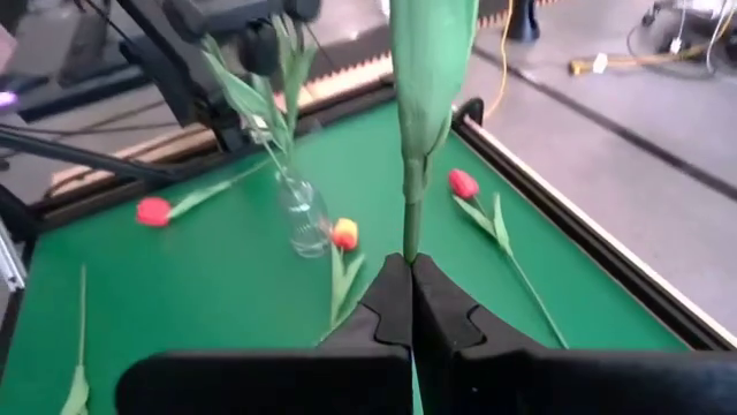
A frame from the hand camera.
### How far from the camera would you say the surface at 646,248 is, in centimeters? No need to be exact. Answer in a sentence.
The depth of the surface at 646,248 is 158 cm.

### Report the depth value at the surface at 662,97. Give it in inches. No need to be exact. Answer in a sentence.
The surface at 662,97 lies at roughly 90 in from the camera.

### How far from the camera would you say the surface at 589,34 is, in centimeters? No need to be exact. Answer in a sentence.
From the lens, the surface at 589,34 is about 293 cm away.

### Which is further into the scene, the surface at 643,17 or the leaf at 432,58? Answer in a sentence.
Given the surface at 643,17 and the leaf at 432,58, the farther one from the lens is the surface at 643,17.

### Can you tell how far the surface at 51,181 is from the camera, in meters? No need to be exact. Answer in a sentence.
From where the picture was taken, the surface at 51,181 is about 0.70 m away.

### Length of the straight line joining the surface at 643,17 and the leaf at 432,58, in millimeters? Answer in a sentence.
In the real scene, the surface at 643,17 and the leaf at 432,58 are separated by 3949 mm, point to point.

